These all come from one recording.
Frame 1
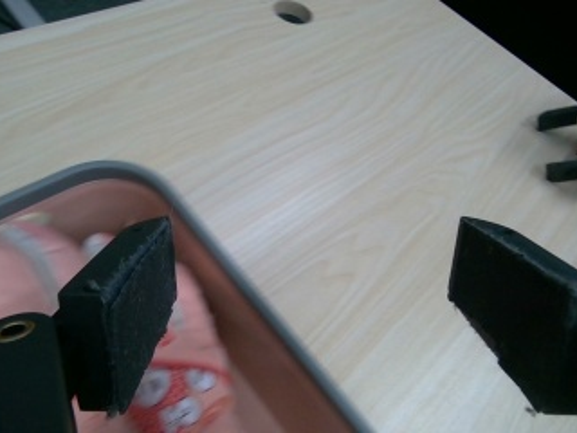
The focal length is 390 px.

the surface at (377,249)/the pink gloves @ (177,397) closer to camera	the pink gloves @ (177,397)
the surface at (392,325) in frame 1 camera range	29cm
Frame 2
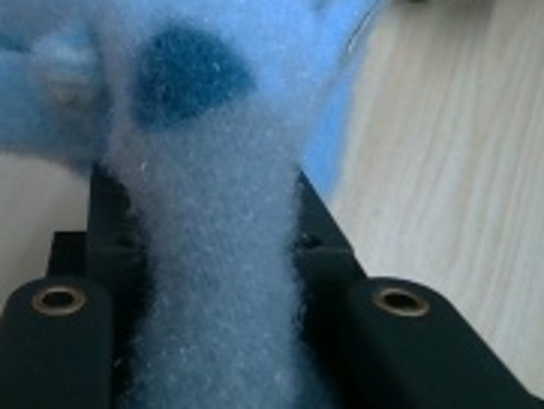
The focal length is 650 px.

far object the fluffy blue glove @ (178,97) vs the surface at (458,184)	the surface at (458,184)
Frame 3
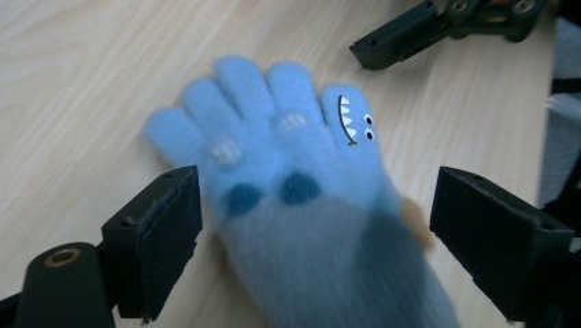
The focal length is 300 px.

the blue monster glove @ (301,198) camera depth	10cm
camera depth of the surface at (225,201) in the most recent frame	10cm
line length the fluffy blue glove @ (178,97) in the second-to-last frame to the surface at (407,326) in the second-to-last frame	4cm
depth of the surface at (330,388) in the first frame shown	17cm
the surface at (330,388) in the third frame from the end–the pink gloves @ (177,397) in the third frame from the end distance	6cm
